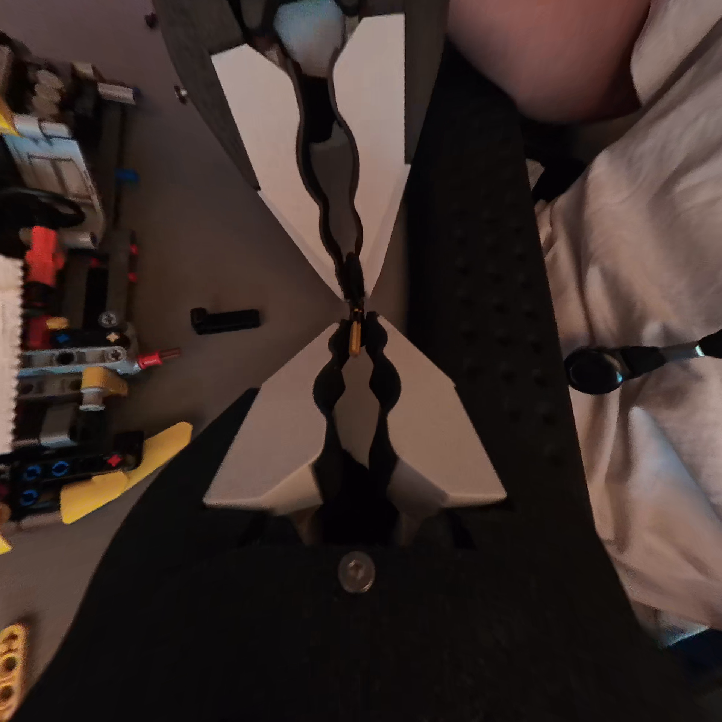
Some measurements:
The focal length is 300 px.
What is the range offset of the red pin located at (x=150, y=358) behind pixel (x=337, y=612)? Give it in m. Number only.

0.086

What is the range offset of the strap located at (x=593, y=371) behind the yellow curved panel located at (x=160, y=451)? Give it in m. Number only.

0.055

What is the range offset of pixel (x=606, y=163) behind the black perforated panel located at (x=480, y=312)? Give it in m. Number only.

0.040

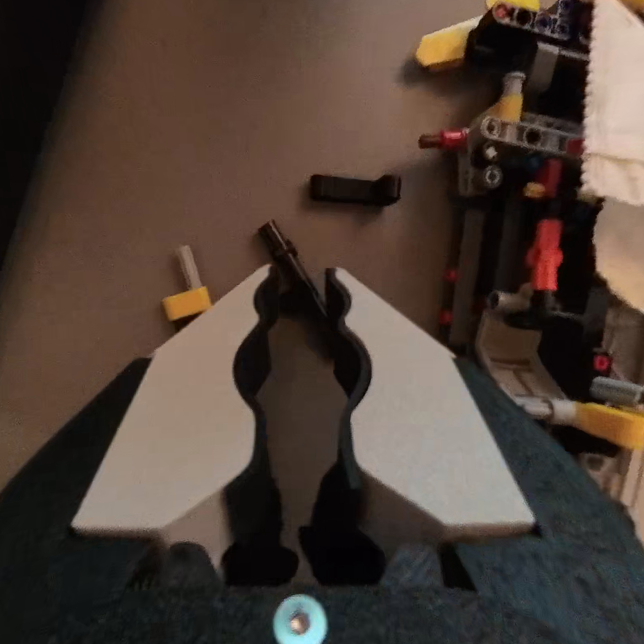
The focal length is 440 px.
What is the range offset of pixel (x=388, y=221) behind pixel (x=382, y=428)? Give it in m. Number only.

0.092

